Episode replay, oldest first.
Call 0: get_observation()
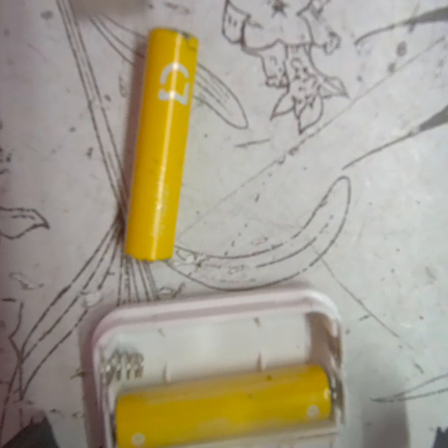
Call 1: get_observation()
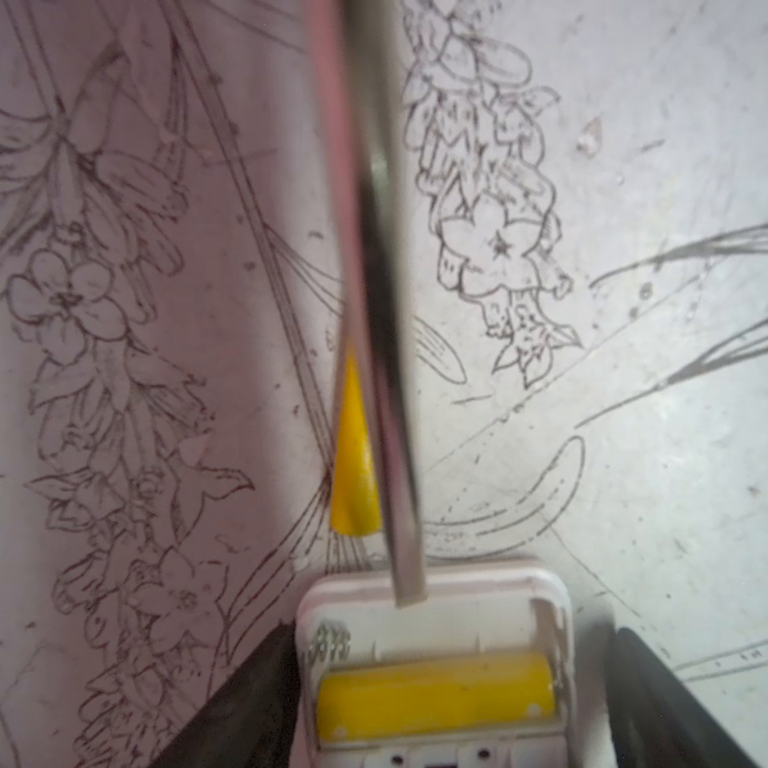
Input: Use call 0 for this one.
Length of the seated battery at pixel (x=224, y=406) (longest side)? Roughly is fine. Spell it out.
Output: four centimetres
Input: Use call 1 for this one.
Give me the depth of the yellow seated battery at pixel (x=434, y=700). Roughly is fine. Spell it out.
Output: eight centimetres
